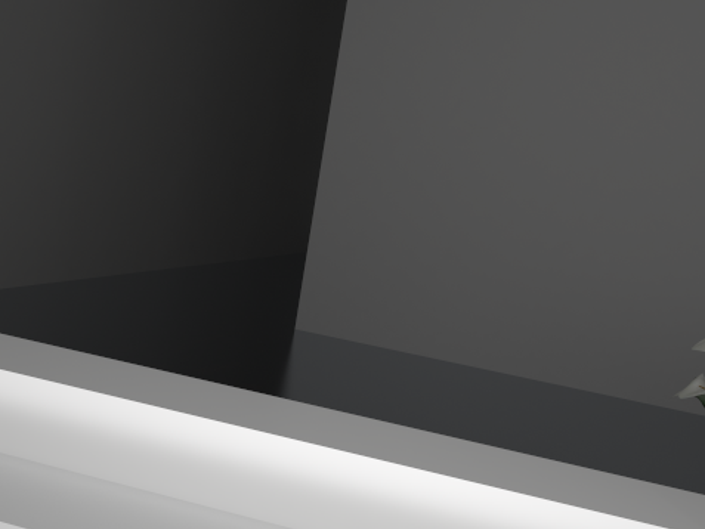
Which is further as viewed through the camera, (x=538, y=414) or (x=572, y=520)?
(x=538, y=414)

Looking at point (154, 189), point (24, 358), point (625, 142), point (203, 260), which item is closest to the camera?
point (24, 358)

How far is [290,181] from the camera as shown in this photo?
10334 mm

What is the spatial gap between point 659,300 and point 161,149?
340cm

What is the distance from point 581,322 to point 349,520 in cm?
575

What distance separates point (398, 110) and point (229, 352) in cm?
160

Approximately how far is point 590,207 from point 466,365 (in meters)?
1.04

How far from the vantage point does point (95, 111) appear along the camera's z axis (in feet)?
24.3

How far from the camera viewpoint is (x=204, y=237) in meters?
9.07

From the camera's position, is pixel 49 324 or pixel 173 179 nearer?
pixel 49 324

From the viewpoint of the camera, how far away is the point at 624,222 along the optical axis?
643cm

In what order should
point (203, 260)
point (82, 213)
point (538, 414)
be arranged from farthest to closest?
point (203, 260) → point (82, 213) → point (538, 414)

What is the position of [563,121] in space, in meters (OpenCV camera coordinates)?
(1.07, -0.72, 6.51)

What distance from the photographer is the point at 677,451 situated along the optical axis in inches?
215

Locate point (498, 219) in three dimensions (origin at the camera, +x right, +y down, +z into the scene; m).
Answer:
(0.75, -0.23, 6.64)

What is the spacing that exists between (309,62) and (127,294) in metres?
3.51

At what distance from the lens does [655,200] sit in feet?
20.9

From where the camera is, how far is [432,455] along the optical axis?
3.02 ft

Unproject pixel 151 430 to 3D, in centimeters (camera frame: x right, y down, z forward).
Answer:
(-14, 12, 94)

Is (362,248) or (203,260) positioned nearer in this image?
(362,248)

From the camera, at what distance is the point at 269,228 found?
10124mm

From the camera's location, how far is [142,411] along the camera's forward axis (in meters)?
0.95

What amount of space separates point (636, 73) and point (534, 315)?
1.33 meters
